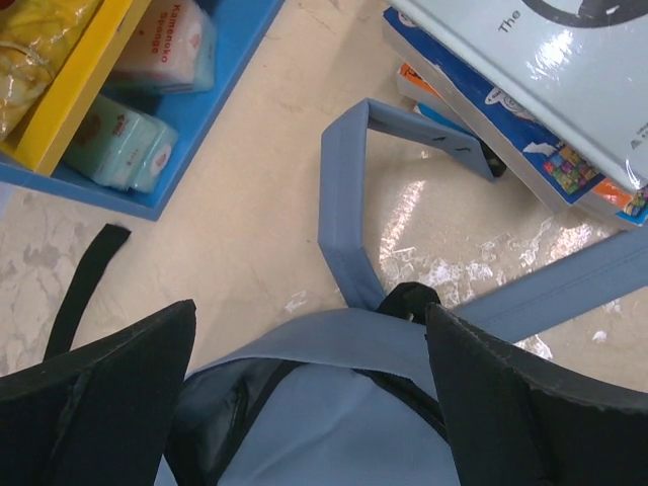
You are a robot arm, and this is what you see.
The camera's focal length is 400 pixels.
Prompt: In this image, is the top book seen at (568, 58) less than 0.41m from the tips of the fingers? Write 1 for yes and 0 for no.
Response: 1

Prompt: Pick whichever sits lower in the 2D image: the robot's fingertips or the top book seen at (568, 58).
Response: the robot's fingertips

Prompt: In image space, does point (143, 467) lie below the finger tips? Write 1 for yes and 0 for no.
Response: 1

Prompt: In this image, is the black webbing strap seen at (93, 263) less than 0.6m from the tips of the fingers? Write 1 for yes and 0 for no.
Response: 1

